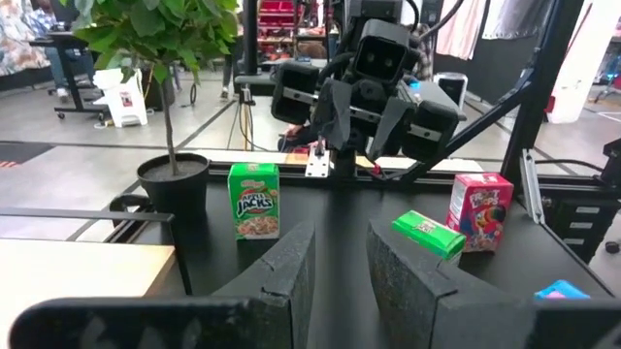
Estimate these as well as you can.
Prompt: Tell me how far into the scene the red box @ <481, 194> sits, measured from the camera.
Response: About 46.2 cm.

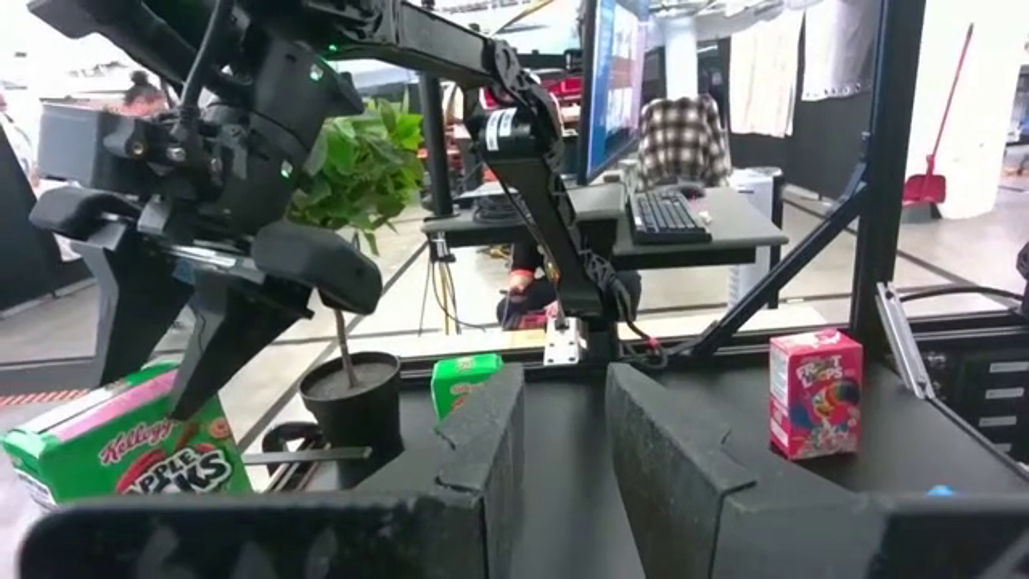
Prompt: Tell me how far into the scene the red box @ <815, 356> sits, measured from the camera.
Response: About 49.8 cm.

